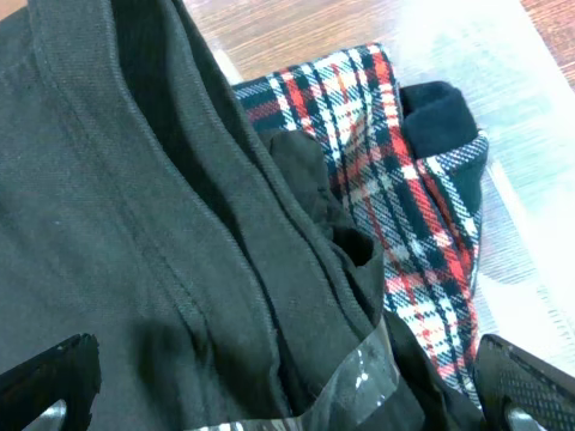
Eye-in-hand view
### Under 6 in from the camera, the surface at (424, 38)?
nope

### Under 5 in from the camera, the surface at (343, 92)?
nope

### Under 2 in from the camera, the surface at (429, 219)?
nope

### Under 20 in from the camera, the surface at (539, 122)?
yep

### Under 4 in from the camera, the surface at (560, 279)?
nope

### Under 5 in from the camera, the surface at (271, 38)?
nope

